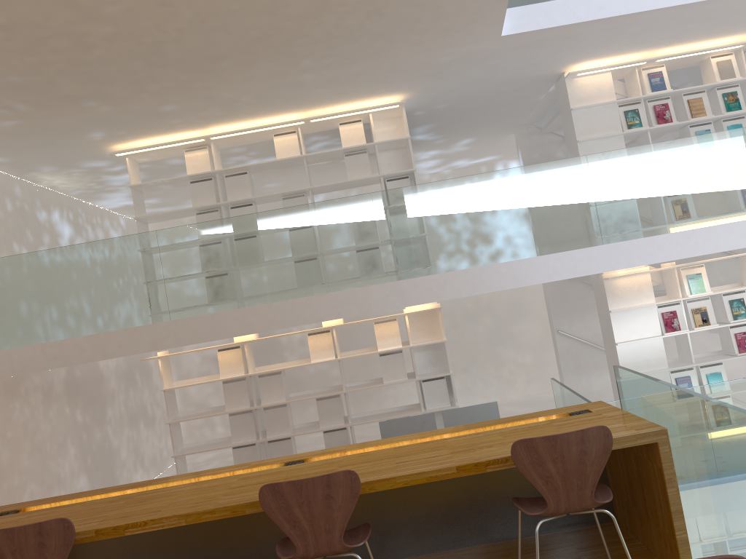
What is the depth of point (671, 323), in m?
6.387
